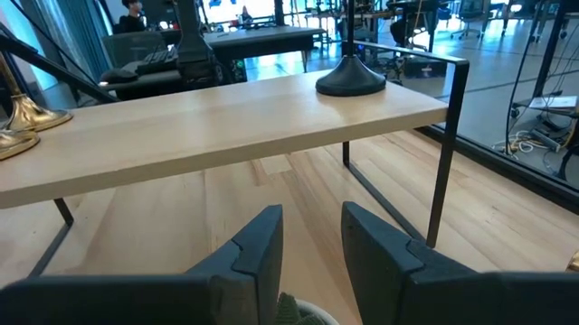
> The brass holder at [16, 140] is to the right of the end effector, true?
No
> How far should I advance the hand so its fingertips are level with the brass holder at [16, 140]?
4.9 inches
